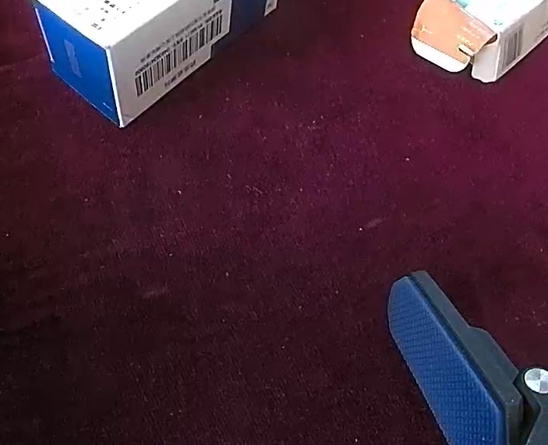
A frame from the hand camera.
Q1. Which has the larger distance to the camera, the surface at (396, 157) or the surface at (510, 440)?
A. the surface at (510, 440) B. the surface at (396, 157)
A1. B.

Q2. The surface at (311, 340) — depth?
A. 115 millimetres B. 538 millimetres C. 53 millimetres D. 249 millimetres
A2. A.

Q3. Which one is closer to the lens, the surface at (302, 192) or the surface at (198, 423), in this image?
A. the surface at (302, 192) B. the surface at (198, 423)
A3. B.

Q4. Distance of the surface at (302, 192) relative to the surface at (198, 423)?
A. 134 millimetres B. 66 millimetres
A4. B.

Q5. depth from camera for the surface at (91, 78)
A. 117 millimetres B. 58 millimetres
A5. A.

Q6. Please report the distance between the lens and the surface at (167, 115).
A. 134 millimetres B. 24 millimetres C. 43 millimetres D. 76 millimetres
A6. A.

